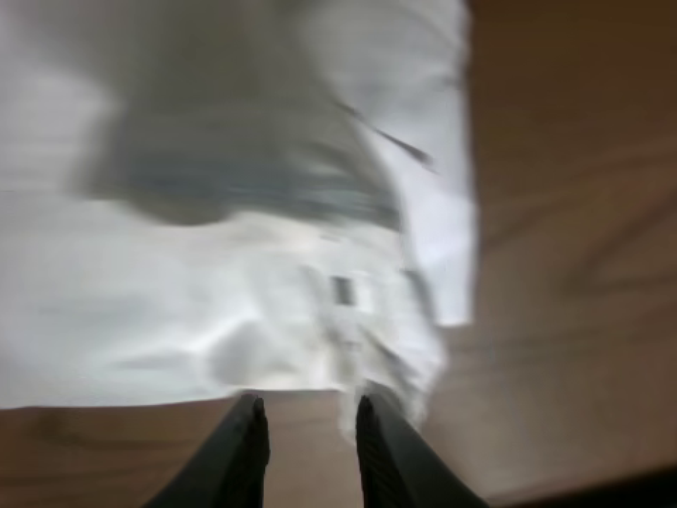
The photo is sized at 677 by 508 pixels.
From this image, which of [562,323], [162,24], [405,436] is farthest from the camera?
[562,323]

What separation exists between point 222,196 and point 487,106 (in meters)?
0.125

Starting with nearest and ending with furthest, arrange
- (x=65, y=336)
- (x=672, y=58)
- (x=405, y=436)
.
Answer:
1. (x=405, y=436)
2. (x=672, y=58)
3. (x=65, y=336)

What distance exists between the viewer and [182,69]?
186mm

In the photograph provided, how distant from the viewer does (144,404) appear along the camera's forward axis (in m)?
0.249

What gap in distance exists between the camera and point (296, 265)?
22.5 centimetres

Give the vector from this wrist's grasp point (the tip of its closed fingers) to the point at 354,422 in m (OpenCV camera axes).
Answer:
(0.015, 0.064, 0.172)

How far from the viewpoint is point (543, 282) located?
0.795 feet

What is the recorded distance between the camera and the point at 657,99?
0.692 ft

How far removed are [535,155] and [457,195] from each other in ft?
0.128

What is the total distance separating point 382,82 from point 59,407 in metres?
0.241

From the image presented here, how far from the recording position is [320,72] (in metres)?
0.192

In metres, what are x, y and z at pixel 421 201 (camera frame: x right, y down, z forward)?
(0.039, -0.025, 0.219)

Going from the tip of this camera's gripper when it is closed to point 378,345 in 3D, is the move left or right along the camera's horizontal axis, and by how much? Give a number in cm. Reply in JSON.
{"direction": "right", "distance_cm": 2.8}

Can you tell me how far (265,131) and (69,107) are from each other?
0.274 ft

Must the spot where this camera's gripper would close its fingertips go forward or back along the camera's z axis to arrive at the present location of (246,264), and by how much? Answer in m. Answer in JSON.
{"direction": "forward", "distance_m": 0.128}

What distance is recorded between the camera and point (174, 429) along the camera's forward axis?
0.258 m

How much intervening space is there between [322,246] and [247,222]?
0.123 ft

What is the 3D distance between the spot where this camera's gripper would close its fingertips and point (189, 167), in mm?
143

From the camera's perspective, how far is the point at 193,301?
22.8 cm

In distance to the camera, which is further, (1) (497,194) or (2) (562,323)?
(2) (562,323)

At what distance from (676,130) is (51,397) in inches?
13.47

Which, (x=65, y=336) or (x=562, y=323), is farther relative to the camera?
(x=562, y=323)

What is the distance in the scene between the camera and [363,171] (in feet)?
0.691

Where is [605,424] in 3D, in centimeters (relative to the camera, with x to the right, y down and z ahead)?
(16.1, 10.3, 28.3)

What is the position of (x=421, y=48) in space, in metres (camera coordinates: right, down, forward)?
(0.034, -0.086, 0.193)

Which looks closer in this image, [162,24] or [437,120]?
[162,24]
